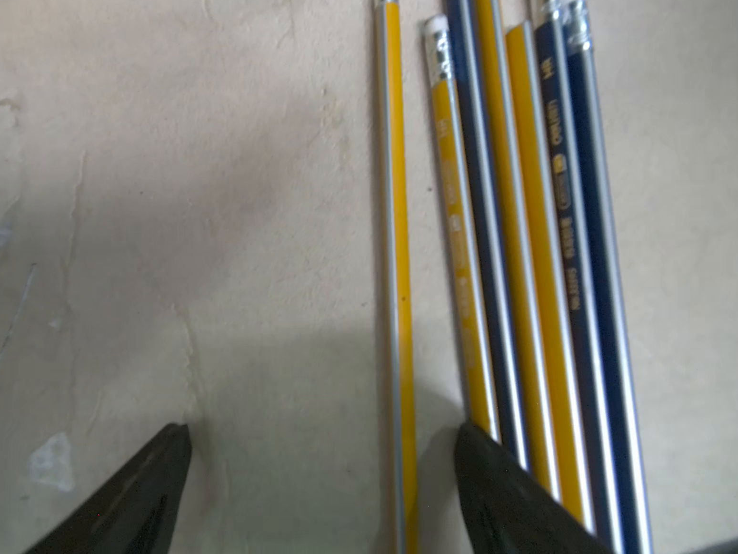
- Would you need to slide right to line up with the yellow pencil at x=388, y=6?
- yes
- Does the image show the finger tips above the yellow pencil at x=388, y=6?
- No.
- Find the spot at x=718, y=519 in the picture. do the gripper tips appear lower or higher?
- The gripper tips are higher in the picture.
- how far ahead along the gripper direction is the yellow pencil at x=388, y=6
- That'd be 5.5 centimetres.
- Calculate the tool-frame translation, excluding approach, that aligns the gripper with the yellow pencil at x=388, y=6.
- The gripper should go 1.8 centimetres right and 10.8 centimetres up.
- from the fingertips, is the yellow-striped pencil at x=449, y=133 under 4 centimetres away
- no
